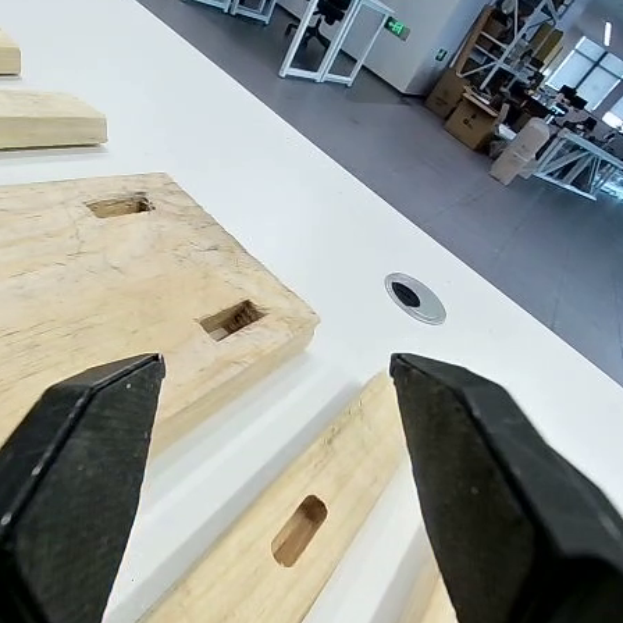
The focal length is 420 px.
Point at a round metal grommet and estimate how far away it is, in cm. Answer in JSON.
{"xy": [408, 292], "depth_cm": 34.8}
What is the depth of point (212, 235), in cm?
23.9
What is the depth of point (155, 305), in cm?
18.6
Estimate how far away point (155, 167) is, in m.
0.31
